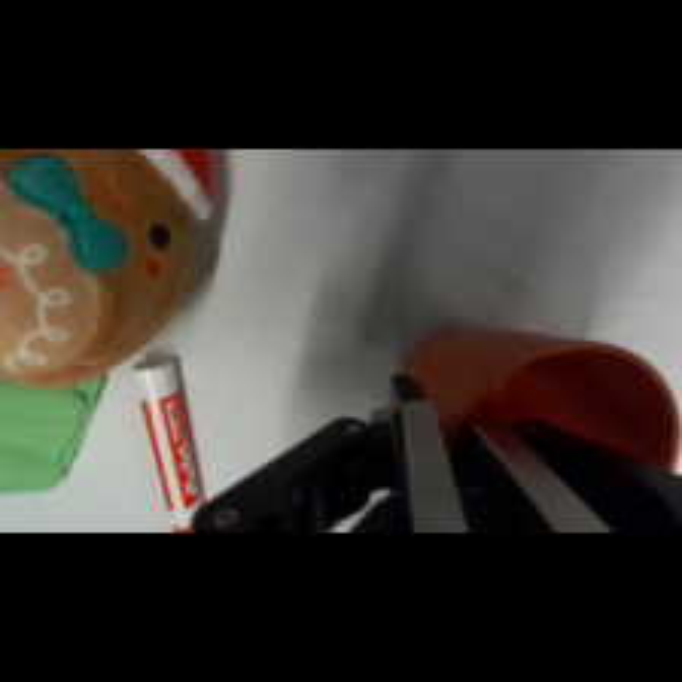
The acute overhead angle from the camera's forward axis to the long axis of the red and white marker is 8°.
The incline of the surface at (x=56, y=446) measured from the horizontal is 40°.
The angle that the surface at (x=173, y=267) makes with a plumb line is 20°.
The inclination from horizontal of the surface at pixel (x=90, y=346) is 57°.
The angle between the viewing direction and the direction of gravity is 15°.
